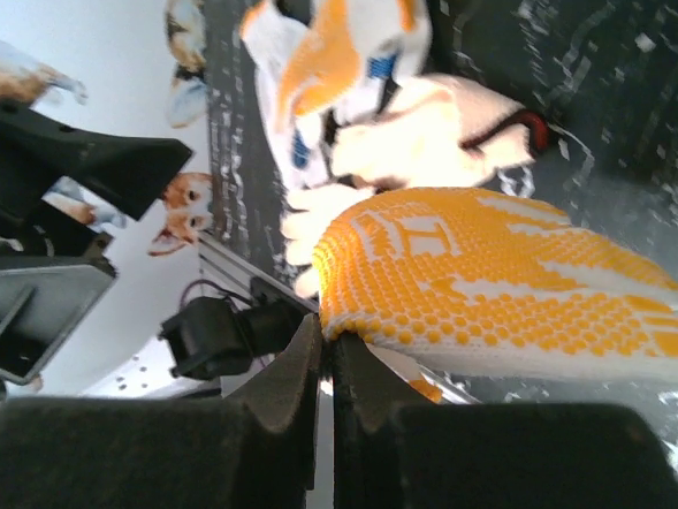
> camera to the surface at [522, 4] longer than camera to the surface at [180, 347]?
no
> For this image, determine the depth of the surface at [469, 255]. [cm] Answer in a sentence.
It's about 15.2 cm away.
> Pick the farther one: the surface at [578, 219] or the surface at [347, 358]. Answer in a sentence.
The surface at [578, 219] is farther.
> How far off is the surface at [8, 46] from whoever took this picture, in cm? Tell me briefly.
Roughly 58.5 cm from the viewpoint.
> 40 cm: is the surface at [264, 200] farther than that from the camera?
yes
